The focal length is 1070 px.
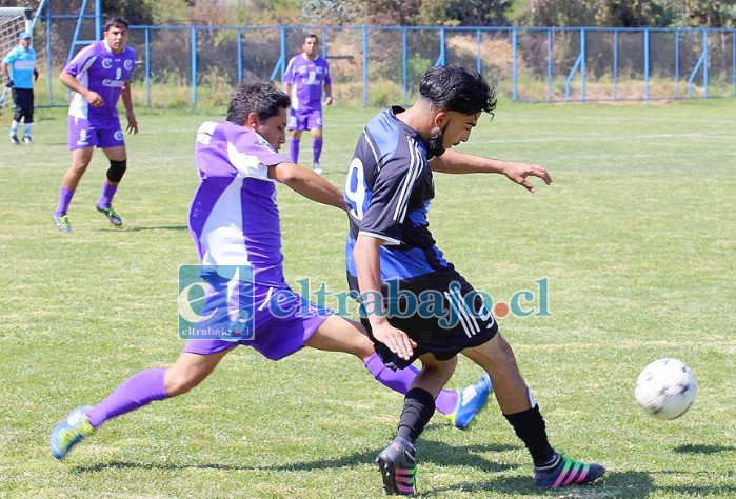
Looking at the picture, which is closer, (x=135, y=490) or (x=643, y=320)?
(x=135, y=490)

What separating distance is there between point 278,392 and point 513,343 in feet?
5.46

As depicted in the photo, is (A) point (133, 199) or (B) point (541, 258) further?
(A) point (133, 199)

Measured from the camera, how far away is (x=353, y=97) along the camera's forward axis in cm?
3547

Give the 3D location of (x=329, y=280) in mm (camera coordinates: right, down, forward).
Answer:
(-298, 238, 8219)

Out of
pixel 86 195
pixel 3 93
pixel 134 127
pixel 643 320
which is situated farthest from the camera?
pixel 3 93

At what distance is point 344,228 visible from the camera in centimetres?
1070

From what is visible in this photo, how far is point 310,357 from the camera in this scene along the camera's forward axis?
20.4 ft

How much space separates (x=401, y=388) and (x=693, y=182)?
35.9 feet

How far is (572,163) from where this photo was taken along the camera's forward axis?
17031 millimetres

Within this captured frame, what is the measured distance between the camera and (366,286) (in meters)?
3.67

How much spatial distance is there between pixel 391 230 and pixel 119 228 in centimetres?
748

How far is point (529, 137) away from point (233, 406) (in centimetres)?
1802

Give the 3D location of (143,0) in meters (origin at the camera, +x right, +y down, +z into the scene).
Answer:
(-8.71, -9.67, 41.72)

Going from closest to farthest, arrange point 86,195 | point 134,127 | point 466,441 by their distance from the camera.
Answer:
1. point 466,441
2. point 134,127
3. point 86,195

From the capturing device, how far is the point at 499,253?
30.7 feet

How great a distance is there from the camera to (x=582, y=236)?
33.7ft

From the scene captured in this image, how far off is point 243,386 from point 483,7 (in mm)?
43509

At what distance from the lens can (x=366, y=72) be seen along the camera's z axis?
1383 inches

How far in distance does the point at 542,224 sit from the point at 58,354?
20.0ft

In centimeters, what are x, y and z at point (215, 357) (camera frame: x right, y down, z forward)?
(-61, 43, 427)

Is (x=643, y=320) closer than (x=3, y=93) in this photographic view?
Yes

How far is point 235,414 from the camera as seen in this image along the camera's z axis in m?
5.07
